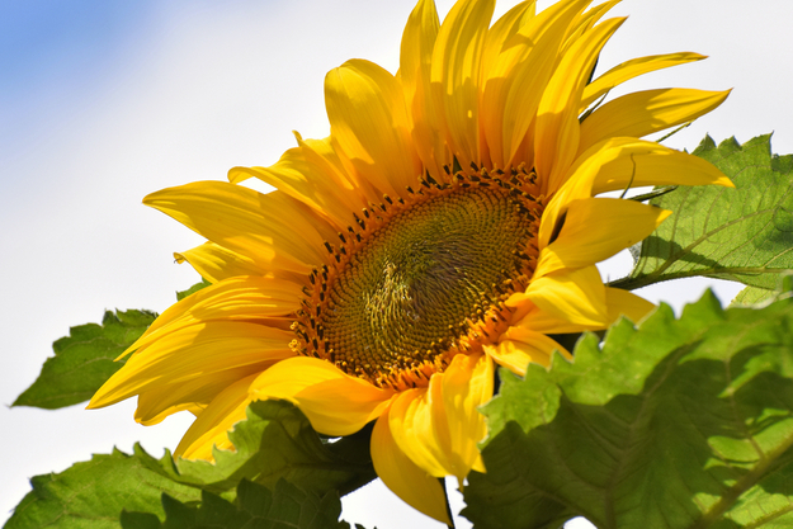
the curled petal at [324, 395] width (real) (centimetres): 2.0
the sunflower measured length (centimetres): 23.2
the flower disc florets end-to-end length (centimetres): 10.1
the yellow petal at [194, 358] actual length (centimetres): 7.1
